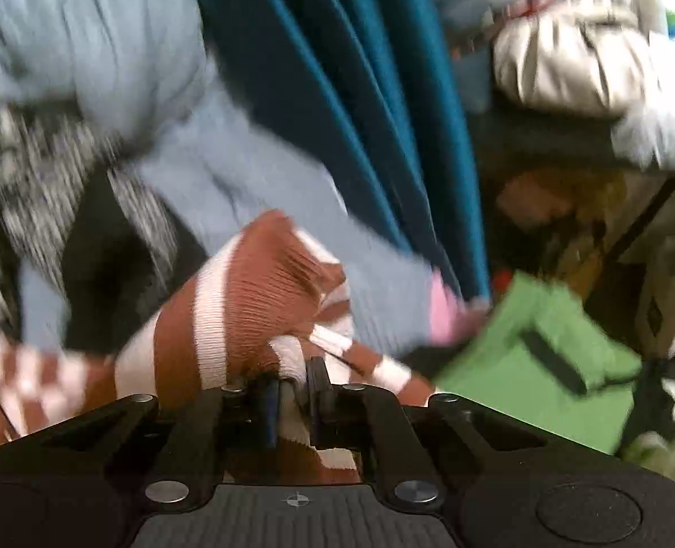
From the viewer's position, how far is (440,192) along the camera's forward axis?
430 mm

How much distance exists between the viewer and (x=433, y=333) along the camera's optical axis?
0.345 meters

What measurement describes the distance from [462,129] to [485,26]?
0.630 ft

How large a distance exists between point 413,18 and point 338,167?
160 millimetres

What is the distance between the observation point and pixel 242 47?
1.066ft

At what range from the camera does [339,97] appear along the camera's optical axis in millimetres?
343

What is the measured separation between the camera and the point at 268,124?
1.318 feet

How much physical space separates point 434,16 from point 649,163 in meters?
0.237

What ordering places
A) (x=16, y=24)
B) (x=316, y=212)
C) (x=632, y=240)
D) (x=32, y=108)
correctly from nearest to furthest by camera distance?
1. (x=16, y=24)
2. (x=32, y=108)
3. (x=316, y=212)
4. (x=632, y=240)

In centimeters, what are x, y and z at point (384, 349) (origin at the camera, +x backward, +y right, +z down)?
(-31.6, 3.6, 5.6)

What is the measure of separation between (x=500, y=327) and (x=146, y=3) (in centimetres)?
36.3

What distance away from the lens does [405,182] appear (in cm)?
40.5

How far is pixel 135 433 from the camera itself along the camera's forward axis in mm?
72

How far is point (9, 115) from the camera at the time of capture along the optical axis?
0.731 feet

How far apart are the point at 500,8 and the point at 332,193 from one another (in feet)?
1.158

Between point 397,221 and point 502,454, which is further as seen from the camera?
point 397,221

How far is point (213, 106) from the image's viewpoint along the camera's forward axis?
1.209 ft

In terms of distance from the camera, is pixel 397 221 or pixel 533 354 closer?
pixel 533 354

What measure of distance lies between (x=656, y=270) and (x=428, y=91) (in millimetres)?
823

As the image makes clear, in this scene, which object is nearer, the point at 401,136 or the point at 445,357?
the point at 445,357

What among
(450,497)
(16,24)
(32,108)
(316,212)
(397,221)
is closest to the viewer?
(450,497)

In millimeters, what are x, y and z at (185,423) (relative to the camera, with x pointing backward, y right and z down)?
(-77, -30, 30)

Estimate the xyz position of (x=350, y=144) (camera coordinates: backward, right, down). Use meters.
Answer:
(-0.372, 0.013, -0.116)
